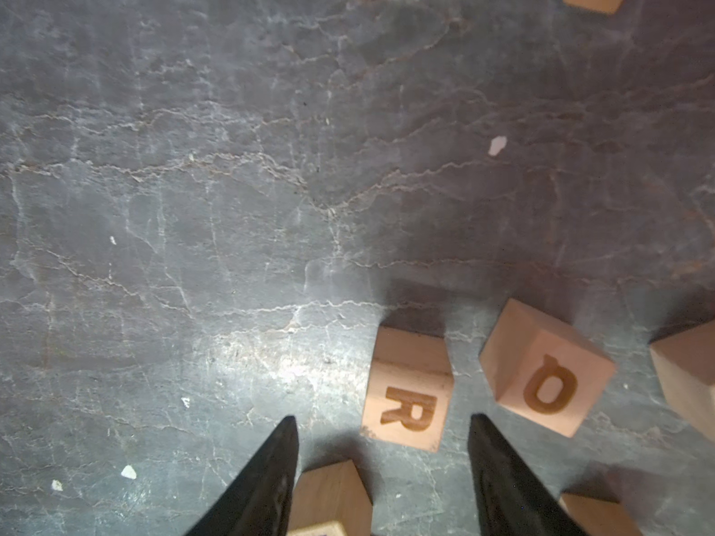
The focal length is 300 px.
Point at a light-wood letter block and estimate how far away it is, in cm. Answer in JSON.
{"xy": [411, 383], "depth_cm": 10.8}
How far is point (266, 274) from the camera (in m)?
0.135
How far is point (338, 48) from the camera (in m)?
0.114
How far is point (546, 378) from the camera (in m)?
0.103
